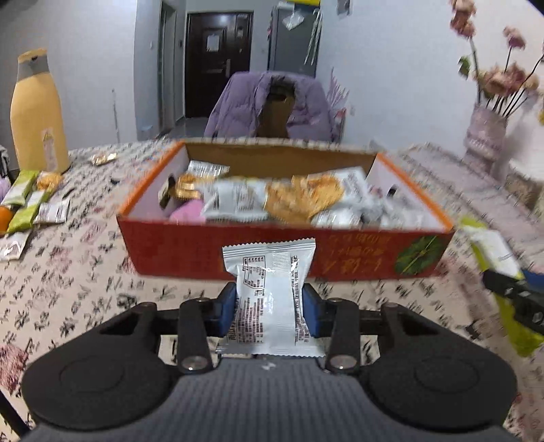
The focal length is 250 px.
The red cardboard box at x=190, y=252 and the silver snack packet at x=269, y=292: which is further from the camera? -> The red cardboard box.
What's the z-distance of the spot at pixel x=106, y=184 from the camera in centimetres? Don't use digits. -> Thirty-nine centimetres.
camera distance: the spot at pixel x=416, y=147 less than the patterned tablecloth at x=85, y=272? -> Nope.
